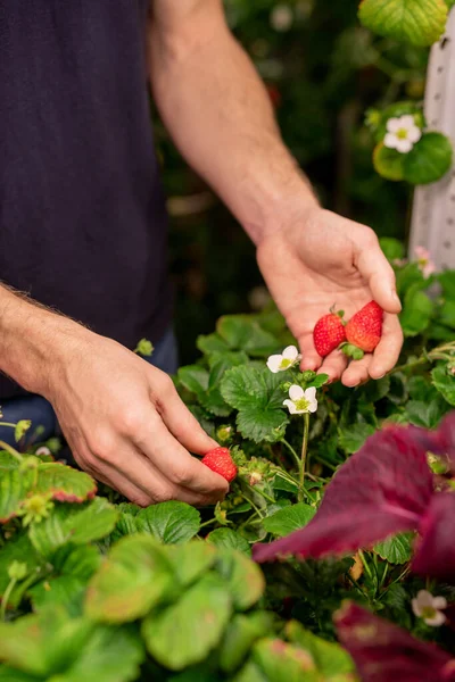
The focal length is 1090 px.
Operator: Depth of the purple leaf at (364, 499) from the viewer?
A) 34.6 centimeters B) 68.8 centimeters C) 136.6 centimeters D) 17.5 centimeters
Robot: B
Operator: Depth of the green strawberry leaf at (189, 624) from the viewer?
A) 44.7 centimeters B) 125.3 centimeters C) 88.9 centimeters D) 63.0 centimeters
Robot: D
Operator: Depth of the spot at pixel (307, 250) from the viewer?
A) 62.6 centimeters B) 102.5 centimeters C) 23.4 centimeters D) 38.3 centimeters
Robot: B
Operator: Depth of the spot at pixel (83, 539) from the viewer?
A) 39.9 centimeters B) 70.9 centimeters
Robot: B
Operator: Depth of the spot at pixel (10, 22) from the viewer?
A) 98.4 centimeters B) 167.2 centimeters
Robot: A
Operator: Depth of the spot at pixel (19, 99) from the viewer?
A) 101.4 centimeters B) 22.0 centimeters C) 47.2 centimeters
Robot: A
